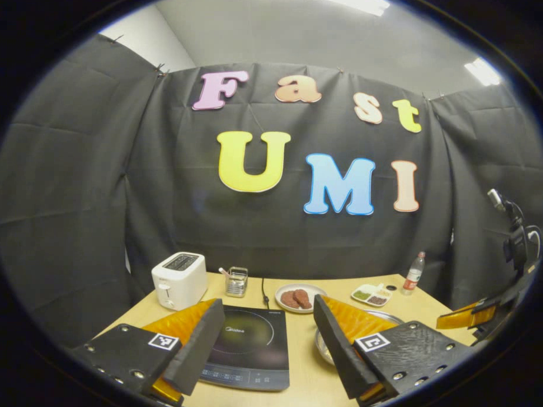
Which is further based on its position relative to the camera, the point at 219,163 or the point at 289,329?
the point at 219,163

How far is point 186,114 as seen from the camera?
874 millimetres

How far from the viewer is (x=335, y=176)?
895 mm

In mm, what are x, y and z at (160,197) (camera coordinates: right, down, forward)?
(-590, -41, 882)

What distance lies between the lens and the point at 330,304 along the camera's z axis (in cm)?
12.6

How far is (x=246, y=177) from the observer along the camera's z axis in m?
0.886

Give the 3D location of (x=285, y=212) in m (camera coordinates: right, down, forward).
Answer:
(0.065, 0.050, 0.898)

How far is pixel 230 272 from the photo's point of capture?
74.1cm

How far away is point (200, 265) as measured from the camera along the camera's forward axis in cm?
64.1

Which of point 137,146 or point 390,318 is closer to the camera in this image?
point 390,318

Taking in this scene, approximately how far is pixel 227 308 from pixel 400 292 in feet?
2.588

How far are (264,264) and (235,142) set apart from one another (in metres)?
0.717

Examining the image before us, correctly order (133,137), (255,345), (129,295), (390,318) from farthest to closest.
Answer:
(133,137) > (129,295) > (390,318) > (255,345)

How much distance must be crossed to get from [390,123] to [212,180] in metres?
1.100

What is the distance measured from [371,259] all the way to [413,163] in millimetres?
713

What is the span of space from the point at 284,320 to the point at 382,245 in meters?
0.746

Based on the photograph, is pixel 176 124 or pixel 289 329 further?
pixel 176 124

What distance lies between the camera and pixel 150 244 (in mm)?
871

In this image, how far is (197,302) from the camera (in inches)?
22.54

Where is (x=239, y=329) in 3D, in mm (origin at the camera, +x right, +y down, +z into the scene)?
(-89, 402, 414)

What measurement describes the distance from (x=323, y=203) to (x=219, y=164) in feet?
1.810

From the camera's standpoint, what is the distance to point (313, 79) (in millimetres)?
872

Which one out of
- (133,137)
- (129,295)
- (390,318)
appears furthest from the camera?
(133,137)
